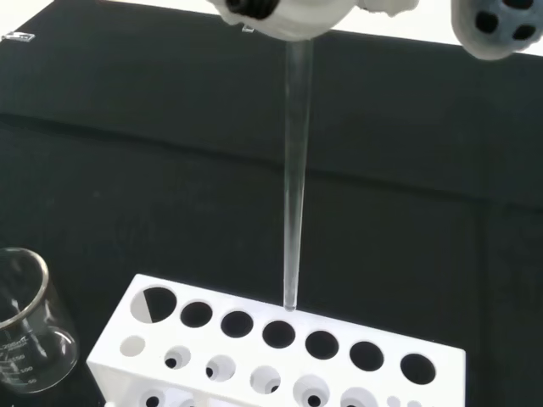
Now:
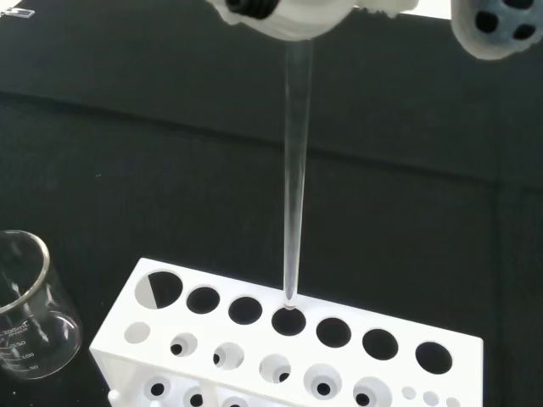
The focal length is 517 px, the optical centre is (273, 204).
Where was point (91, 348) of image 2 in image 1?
[88, 360]
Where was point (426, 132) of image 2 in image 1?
[414, 151]
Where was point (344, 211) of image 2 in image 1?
[335, 227]
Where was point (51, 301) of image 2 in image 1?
[49, 316]
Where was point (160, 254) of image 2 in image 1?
[155, 271]
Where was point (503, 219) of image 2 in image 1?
[488, 234]
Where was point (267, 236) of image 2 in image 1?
[260, 252]
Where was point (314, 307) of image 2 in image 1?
[303, 320]
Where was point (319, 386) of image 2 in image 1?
[310, 398]
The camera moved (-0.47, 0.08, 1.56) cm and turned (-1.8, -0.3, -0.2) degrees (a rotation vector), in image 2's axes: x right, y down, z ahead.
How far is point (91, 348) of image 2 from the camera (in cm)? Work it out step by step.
Match in image 1: (88, 360)
Lens distortion: small
With the camera's turn undone = (88, 360) rotated by (1.8, 0.3, 0.2) degrees = (92, 342)
Disparity in y = 342 - 348 = -6 px, too small to triangulate
Depth by eye ≈ 31.7 cm
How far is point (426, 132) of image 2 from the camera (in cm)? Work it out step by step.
Match in image 1: (414, 151)
Lens distortion: small
With the camera's turn undone = (414, 151) rotated by (1.8, 0.3, 0.2) degrees = (418, 135)
Disparity in x = 418 - 426 = -8 px, too small to triangulate
Depth by eye ≈ 59.0 cm
